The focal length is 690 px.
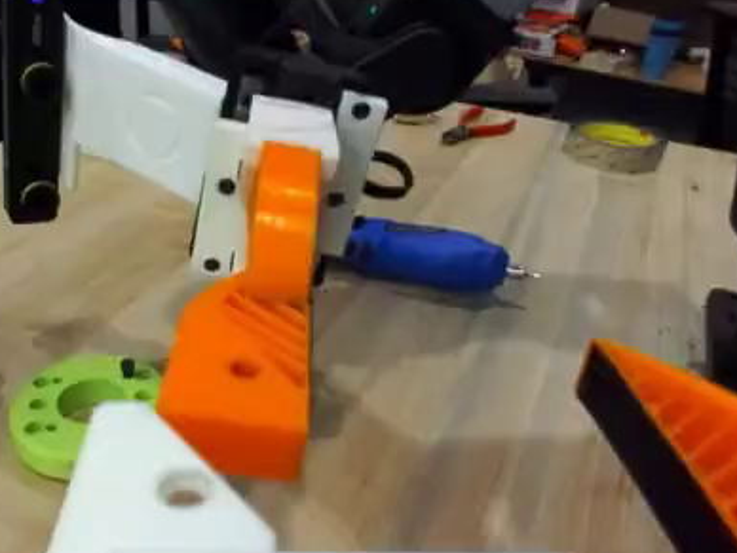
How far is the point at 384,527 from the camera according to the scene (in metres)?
0.347

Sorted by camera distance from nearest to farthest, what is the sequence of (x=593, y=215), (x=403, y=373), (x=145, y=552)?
(x=145, y=552) → (x=403, y=373) → (x=593, y=215)

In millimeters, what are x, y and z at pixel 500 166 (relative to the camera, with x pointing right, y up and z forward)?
(143, 121, 798)

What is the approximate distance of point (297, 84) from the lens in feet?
0.902

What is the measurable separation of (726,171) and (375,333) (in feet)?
1.836

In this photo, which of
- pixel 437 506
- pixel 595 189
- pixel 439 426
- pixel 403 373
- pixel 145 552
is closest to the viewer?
pixel 145 552

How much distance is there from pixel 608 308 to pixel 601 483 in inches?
7.69

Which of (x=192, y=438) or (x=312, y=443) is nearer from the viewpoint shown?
(x=192, y=438)

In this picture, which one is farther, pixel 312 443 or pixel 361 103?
pixel 312 443

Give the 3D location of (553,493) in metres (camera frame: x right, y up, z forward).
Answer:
(0.098, -0.117, 0.385)

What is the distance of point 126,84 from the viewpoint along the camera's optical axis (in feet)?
1.014

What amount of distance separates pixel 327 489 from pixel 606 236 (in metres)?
0.418

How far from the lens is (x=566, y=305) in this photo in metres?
0.559

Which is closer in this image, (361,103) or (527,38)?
(361,103)

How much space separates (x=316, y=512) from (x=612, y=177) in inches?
23.01

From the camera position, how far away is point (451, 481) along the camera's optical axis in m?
0.381

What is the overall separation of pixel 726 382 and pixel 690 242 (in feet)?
0.766

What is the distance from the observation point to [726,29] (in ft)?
5.227

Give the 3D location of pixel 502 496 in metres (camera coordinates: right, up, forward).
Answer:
(0.070, -0.117, 0.377)

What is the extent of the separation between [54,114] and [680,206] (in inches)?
24.95

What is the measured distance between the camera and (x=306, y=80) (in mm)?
275

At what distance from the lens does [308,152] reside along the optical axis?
0.747 feet

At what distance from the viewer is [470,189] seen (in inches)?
28.98
